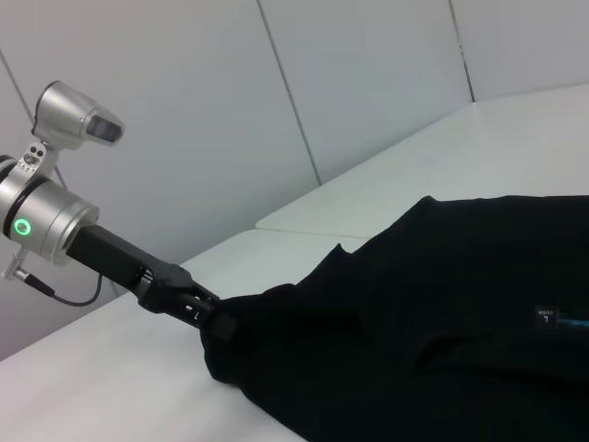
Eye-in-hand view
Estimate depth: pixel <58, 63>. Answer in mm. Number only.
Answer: 840
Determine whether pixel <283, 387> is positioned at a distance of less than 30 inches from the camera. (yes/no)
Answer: Yes.
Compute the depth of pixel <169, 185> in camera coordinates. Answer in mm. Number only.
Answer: 932
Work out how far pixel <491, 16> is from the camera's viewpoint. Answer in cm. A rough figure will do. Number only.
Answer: 107
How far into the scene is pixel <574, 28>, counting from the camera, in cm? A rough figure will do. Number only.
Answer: 97
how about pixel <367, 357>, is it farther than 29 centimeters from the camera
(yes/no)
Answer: Yes.
